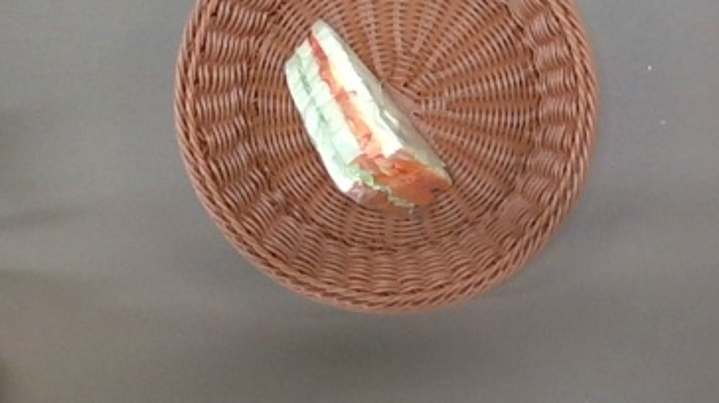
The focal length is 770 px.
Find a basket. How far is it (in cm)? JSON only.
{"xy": [239, 159], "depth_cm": 57.0}
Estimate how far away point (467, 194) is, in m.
0.58
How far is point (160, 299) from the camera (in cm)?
62.0
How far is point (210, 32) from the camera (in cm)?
52.9
